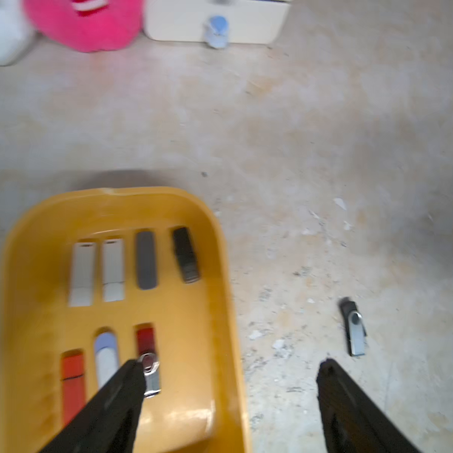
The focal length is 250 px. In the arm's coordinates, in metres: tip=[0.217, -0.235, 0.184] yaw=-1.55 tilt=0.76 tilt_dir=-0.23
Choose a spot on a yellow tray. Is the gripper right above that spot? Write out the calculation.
Yellow tray: pixel (194, 417)
Where the gripper would land: (197, 327)
Gap right in the image ≈ 0.000 m
Gap up in the image ≈ -0.076 m
Image right, in the arm's axes = (cos(yaw), sin(yaw)) = (cos(-1.55), sin(-1.55)) = (0.021, -1.000)
Image up, in the arm's axes = (-sin(yaw), cos(yaw)) = (1.000, 0.021)
Move = gap right × image right + gap up × image up = 0.000 × (0.021, -1.000) + (-0.076) × (1.000, 0.021) = (-0.076, -0.002) m
Goal = tip + move = (0.217, -0.235) + (-0.076, -0.002) = (0.141, -0.237) m
Length of the move = √((-0.076)² + (-0.002)²) = 0.076 m
Lined up (within 0.02 m)? 0.076 ≥ 0.02, so no
